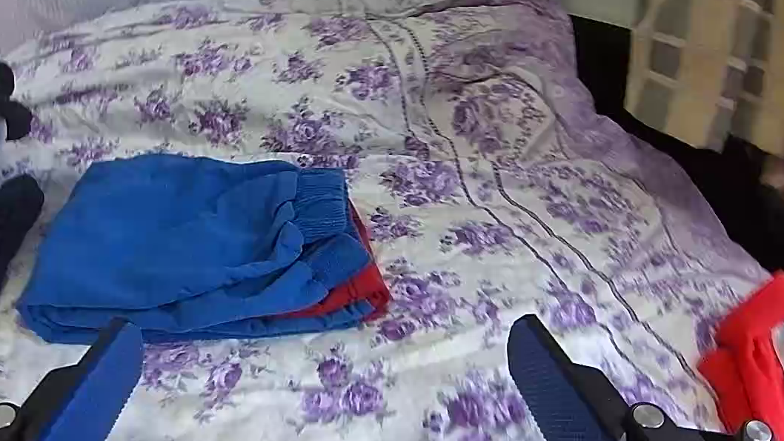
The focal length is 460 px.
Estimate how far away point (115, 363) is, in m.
0.089
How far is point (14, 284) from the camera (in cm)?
26.9
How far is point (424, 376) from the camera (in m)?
0.222
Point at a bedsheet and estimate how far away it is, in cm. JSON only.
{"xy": [399, 428], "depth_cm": 19.2}
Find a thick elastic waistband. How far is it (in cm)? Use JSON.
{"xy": [324, 206], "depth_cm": 26.8}
